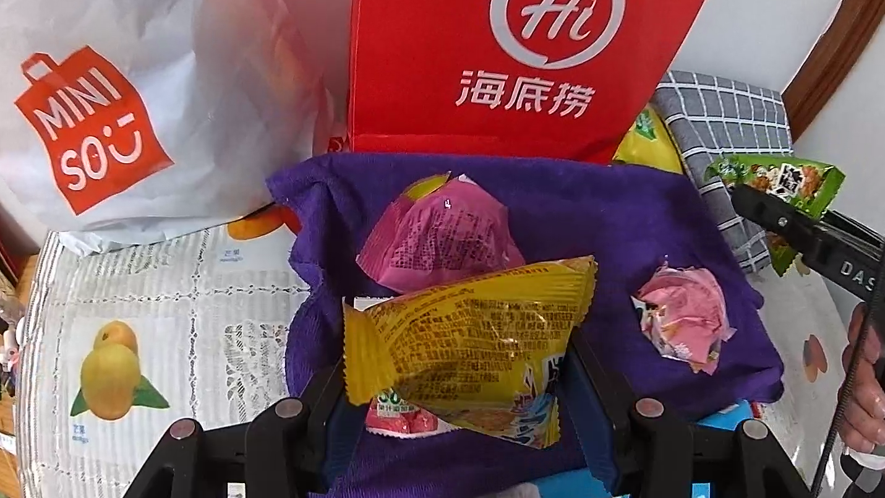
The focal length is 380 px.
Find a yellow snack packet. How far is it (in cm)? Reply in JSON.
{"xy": [475, 350], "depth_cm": 8.9}
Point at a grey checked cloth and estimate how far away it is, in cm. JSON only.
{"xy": [713, 115], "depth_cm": 36.0}
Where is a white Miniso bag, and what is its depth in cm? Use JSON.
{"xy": [173, 107], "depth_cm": 13.1}
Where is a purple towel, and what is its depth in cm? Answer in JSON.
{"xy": [634, 216], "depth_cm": 31.8}
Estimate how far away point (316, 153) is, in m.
0.248
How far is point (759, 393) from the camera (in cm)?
21.0
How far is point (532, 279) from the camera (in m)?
0.104
